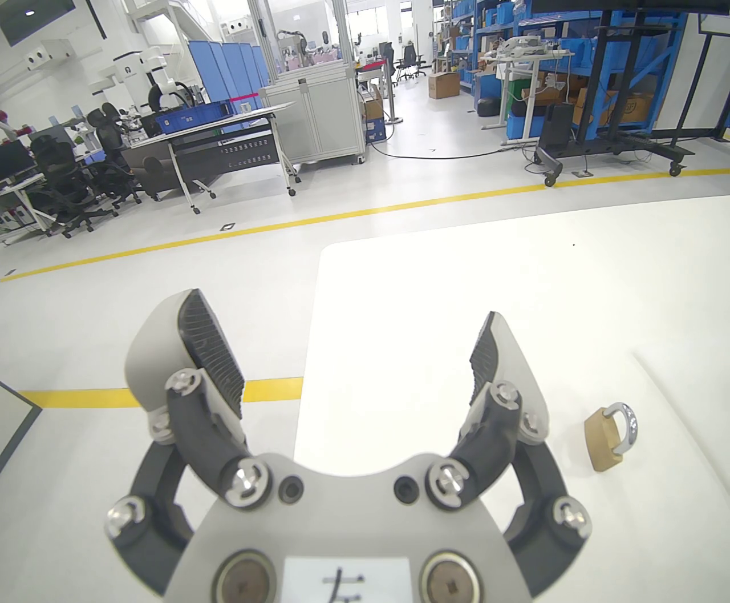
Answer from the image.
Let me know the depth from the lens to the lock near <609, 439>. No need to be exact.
Around 21cm.

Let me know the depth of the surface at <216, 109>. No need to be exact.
Around 229cm.

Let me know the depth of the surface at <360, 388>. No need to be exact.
Around 32cm.

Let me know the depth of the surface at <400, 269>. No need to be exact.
Around 44cm.

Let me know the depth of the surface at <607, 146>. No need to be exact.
Around 197cm.

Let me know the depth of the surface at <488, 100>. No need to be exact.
Around 370cm.

